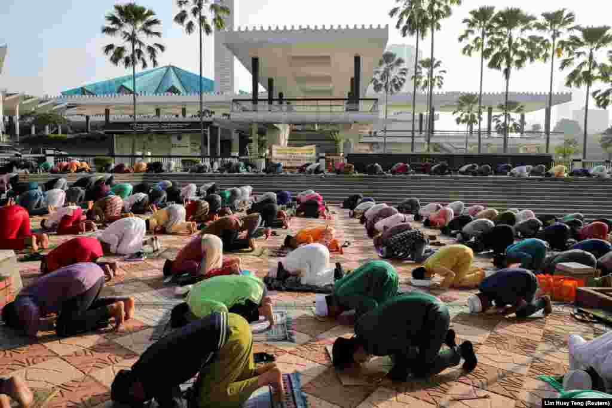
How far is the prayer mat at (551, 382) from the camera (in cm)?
389.6
